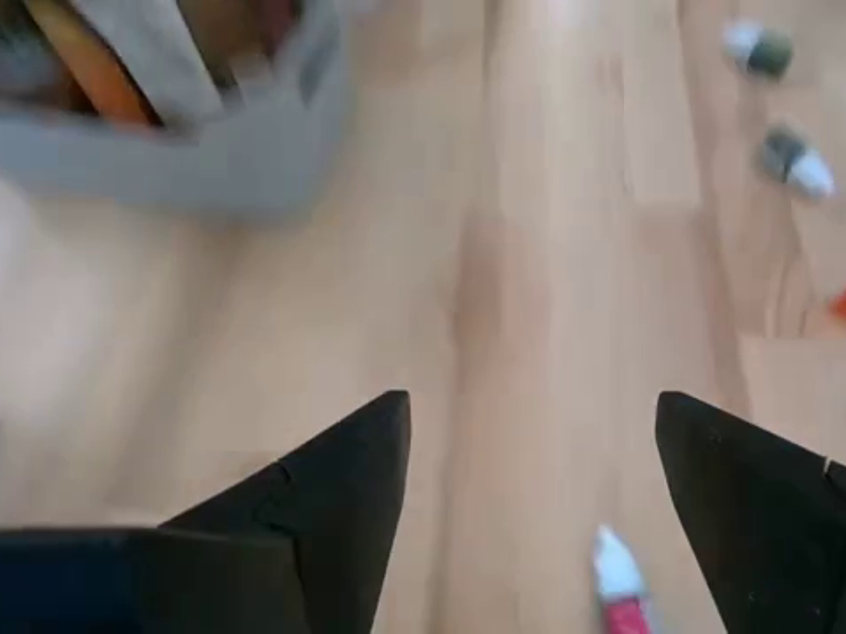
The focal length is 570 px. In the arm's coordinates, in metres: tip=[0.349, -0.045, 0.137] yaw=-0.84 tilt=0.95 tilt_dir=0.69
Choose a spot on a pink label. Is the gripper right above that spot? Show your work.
Pink label: at (624, 608)
Going straight down, the gripper lands at: (494, 570)
Offset right in the image ≈ 0.048 m
Offset up in the image ≈ -0.014 m
Image right, in the arm's axes = (cos(yaw), sin(yaw)) = (cos(-0.84), sin(-0.84)) = (0.667, -0.745)
Image up, in the arm's axes = (-sin(yaw), cos(yaw)) = (0.745, 0.667)
Move = offset right * image right + offset up * image up = 0.048 * (0.667, -0.745) + (-0.014) * (0.745, 0.667) = (0.022, -0.045) m
Goal = tip + move = (0.349, -0.045) + (0.022, -0.045) = (0.371, -0.090) m
Length of the move = sqrt(0.022^2 + (-0.045)^2) = 0.050 m
Lined up (within 0.02 m)? 0.050 >= 0.02, so no
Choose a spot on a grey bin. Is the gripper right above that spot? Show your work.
Grey bin: at (240, 168)
Going straight down, the gripper lands at: (494, 570)
Offset right in the image ≈ -0.120 m
Offset up in the image ≈ 0.161 m
Image right, in the arm's axes = (cos(yaw), sin(yaw)) = (cos(-0.84), sin(-0.84)) = (0.667, -0.745)
Image up, in the arm's axes = (-sin(yaw), cos(yaw)) = (0.745, 0.667)
Move = offset right * image right + offset up * image up = -0.120 * (0.667, -0.745) + 0.161 * (0.745, 0.667) = (0.040, 0.197) m
Goal = tip + move = (0.349, -0.045) + (0.040, 0.197) = (0.389, 0.152) m
Length of the move = sqrt(0.040^2 + 0.197^2) = 0.201 m
Lined up (within 0.02 m)? 0.201 >= 0.02, so no
